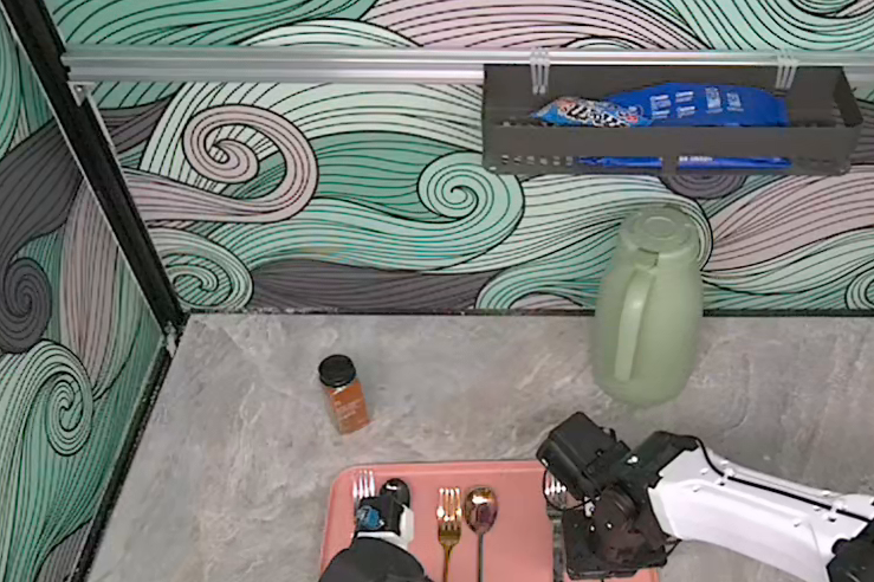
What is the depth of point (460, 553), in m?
0.983
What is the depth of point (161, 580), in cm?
96.7
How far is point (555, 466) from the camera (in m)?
0.799
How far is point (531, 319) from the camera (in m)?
1.269
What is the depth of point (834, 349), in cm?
120.6
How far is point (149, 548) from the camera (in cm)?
99.7
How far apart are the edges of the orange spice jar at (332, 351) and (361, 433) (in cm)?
11.1
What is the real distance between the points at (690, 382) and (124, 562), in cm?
72.6
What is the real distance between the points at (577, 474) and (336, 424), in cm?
43.8
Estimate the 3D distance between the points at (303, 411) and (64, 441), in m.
0.275
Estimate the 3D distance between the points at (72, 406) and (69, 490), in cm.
10.0
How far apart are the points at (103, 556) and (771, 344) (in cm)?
89.6
